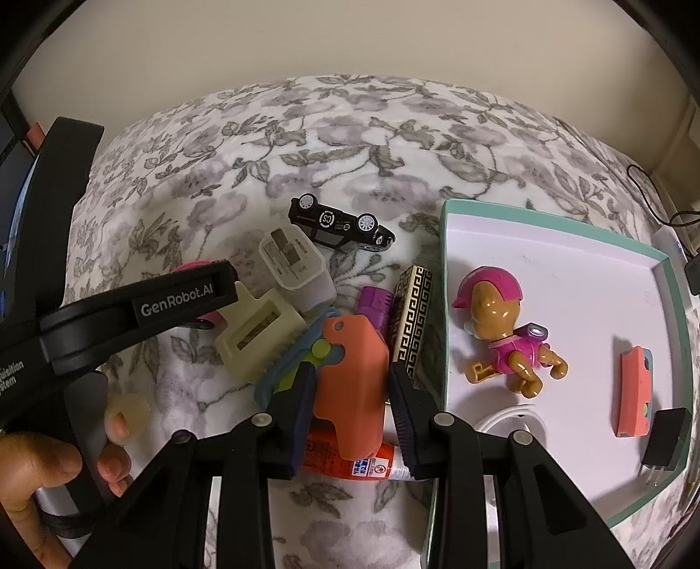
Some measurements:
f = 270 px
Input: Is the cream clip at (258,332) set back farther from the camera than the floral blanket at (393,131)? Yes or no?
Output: no
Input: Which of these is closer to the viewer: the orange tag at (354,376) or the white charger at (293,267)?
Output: the orange tag
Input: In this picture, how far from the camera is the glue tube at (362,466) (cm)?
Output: around 11 centimetres
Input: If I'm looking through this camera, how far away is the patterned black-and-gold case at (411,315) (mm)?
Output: around 146 millimetres
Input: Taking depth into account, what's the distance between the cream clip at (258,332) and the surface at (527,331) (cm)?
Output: around 15 centimetres
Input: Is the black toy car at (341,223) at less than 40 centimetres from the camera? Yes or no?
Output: yes
